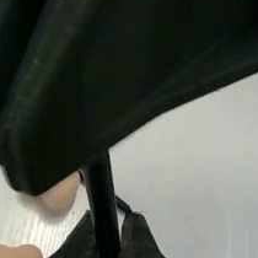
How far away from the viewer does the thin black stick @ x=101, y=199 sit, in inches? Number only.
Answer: 3.9
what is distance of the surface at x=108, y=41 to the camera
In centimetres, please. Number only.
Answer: 6.9
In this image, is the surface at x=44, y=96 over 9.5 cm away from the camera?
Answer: no
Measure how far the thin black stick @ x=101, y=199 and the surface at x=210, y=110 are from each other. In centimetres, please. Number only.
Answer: 45.9
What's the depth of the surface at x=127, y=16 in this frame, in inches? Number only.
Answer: 2.8
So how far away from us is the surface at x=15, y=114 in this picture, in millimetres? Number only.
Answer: 68
